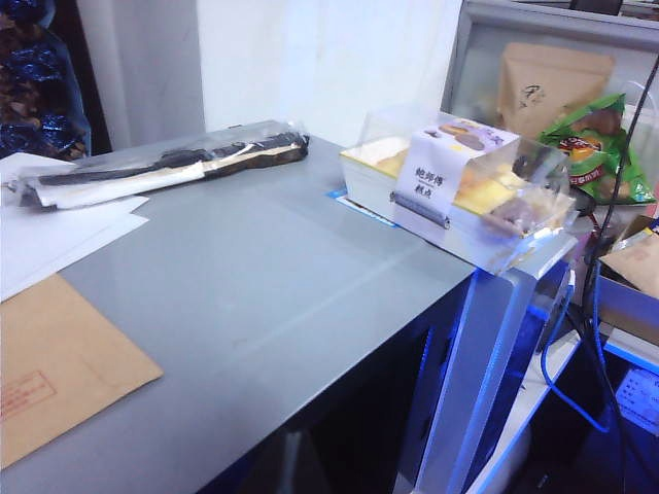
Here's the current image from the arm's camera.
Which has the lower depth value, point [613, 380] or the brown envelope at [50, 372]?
The brown envelope at [50, 372]
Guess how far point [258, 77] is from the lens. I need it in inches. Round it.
24 in
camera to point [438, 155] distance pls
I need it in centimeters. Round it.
27 cm
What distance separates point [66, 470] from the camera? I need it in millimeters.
149 mm
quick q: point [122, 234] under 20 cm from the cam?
Nope
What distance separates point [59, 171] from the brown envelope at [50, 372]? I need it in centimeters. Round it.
18 cm
